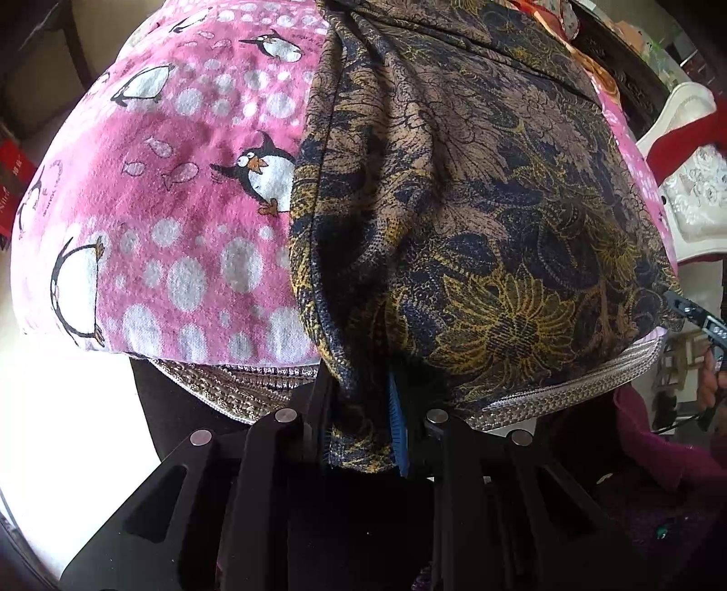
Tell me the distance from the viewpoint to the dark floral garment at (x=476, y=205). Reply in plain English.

Seen from the camera, the dark floral garment at (x=476, y=205) lies at a depth of 14.3 centimeters.

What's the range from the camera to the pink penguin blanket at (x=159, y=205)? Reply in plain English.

From where the picture was taken, the pink penguin blanket at (x=159, y=205) is about 10.1 centimeters away.

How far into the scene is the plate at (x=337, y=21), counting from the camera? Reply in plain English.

I can't tell, because I don't see any plate.

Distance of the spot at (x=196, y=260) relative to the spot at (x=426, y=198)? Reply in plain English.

The Euclidean distance from the spot at (x=426, y=198) to the spot at (x=196, y=260) measures 11.0 centimeters.

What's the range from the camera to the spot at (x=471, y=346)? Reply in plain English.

The camera depth at the spot at (x=471, y=346) is 12.6 centimeters.

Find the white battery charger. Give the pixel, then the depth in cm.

I can't see the white battery charger here.

